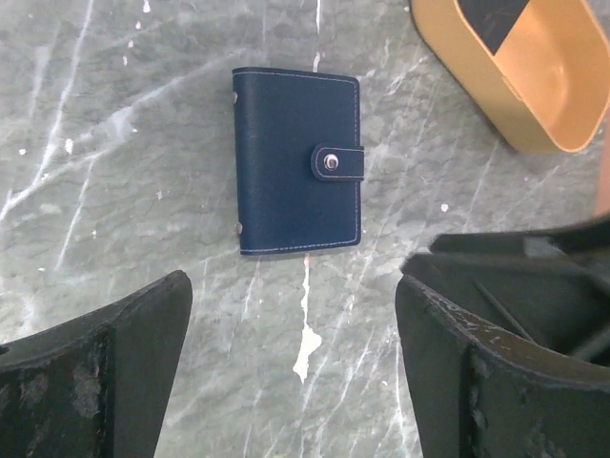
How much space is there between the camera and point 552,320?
17.4 cm

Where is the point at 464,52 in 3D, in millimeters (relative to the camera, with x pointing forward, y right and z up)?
(274, 107, 119)

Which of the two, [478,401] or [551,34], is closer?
[478,401]

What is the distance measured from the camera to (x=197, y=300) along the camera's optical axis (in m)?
0.241

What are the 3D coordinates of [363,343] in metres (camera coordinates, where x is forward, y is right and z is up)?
(0.297, 0.042, -0.082)

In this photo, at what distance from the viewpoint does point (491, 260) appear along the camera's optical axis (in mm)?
187

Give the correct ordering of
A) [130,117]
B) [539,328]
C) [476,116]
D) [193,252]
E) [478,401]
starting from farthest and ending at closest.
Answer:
[476,116] → [193,252] → [130,117] → [539,328] → [478,401]

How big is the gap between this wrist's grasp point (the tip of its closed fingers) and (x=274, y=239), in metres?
0.089

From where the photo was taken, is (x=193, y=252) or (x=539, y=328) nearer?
(x=539, y=328)

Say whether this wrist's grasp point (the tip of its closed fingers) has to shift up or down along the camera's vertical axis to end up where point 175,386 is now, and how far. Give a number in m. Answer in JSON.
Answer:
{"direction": "down", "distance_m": 0.074}

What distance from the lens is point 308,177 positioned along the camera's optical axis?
0.242 meters

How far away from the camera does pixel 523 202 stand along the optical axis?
358 mm

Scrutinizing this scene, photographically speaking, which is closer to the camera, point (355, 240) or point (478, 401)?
point (478, 401)

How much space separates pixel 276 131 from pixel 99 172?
0.314 ft

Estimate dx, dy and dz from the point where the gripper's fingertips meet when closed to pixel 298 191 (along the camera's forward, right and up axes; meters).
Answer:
(0.091, 0.001, 0.040)

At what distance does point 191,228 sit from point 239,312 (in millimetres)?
60

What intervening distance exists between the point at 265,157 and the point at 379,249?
0.372ft

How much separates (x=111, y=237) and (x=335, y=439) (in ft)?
0.682

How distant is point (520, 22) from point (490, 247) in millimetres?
209

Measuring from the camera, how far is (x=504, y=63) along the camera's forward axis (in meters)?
0.326

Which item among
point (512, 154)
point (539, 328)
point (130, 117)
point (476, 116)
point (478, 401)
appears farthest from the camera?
point (512, 154)

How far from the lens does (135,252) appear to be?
22.3 centimetres

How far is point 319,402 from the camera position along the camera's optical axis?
0.285 metres

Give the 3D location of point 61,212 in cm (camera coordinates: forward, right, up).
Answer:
(20.6, -12.2, 0.8)

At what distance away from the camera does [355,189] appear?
10.16 inches

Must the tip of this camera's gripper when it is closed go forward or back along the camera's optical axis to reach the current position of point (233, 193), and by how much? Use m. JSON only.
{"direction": "forward", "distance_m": 0.095}

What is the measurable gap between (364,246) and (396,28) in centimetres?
15.3
